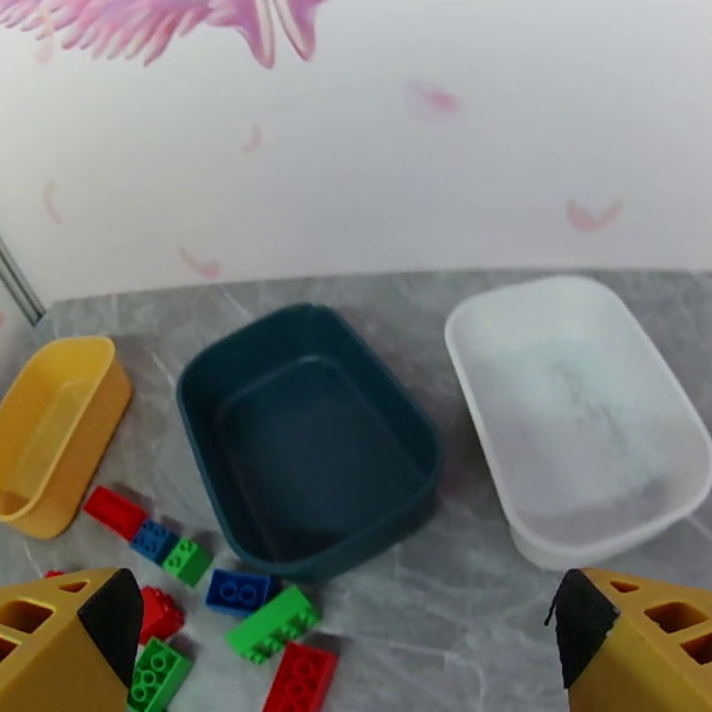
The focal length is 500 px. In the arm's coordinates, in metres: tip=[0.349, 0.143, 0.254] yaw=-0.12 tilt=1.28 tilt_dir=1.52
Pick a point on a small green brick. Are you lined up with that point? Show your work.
Small green brick: at (186, 562)
Going straight down, the gripper lands at: (435, 701)
Offset right in the image ≈ -0.177 m
Offset up in the image ≈ 0.108 m
Image right, in the arm's axes = (cos(yaw), sin(yaw)) = (cos(-0.12), sin(-0.12)) = (0.993, -0.120)
Image up, in the arm's axes = (-sin(yaw), cos(yaw)) = (0.120, 0.993)
Move = offset right · image right + offset up · image up = -0.177 · (0.993, -0.120) + 0.108 · (0.120, 0.993) = (-0.163, 0.128) m
Goal = tip + move = (0.349, 0.143) + (-0.163, 0.128) = (0.186, 0.271) m
Length of the move = √((-0.163)² + 0.128²) = 0.207 m
Lined up (within 0.02 m)? 0.207 ≥ 0.02, so no
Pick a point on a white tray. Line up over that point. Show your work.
White tray: at (600, 451)
Going straight down, the gripper lands at: (435, 701)
Offset right in the image ≈ 0.153 m
Offset up in the image ≈ 0.171 m
Image right, in the arm's axes = (cos(yaw), sin(yaw)) = (cos(-0.12), sin(-0.12)) = (0.993, -0.120)
Image up, in the arm's axes = (-sin(yaw), cos(yaw)) = (0.120, 0.993)
Move = offset right · image right + offset up · image up = 0.153 · (0.993, -0.120) + 0.171 · (0.120, 0.993) = (0.172, 0.151) m
Goal = tip + move = (0.349, 0.143) + (0.172, 0.151) = (0.521, 0.294) m
Length of the move = √(0.172² + 0.151²) = 0.229 m
Lined up to begin with (within 0.02 m)? 0.229 ≥ 0.02, so no
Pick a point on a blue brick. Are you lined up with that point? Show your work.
Blue brick: at (238, 594)
Going straight down, the gripper lands at: (435, 701)
Offset right in the image ≈ -0.135 m
Offset up in the image ≈ 0.084 m
Image right, in the arm's axes = (cos(yaw), sin(yaw)) = (cos(-0.12), sin(-0.12)) = (0.993, -0.120)
Image up, in the arm's axes = (-sin(yaw), cos(yaw)) = (0.120, 0.993)
Move = offset right · image right + offset up · image up = -0.135 · (0.993, -0.120) + 0.084 · (0.120, 0.993) = (-0.124, 0.100) m
Goal = tip + move = (0.349, 0.143) + (-0.124, 0.100) = (0.225, 0.243) m
Length of the move = √((-0.124)² + 0.100²) = 0.159 m
Lined up (within 0.02 m)? 0.159 ≥ 0.02, so no
